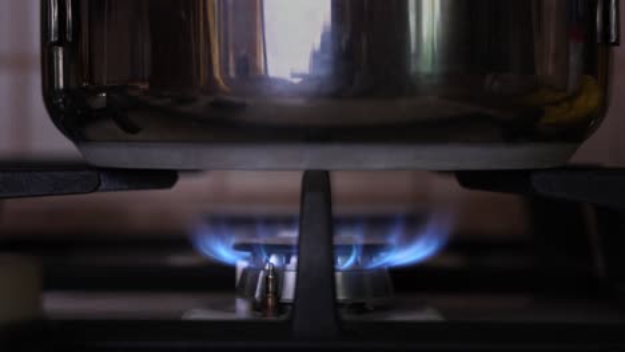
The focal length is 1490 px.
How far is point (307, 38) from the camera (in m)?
0.51
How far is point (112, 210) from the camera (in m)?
0.83
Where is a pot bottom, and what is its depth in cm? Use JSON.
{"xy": [326, 155], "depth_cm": 53.3}
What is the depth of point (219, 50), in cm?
51.9
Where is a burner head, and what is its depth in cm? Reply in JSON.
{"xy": [287, 271], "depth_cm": 57.0}
